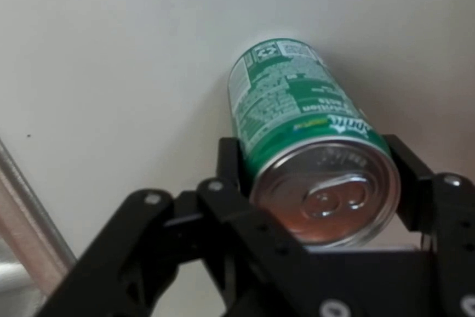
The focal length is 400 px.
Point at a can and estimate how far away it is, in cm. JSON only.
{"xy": [320, 165], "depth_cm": 13.6}
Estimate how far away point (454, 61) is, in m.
0.233
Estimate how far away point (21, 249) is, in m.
0.272
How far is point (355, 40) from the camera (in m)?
0.222
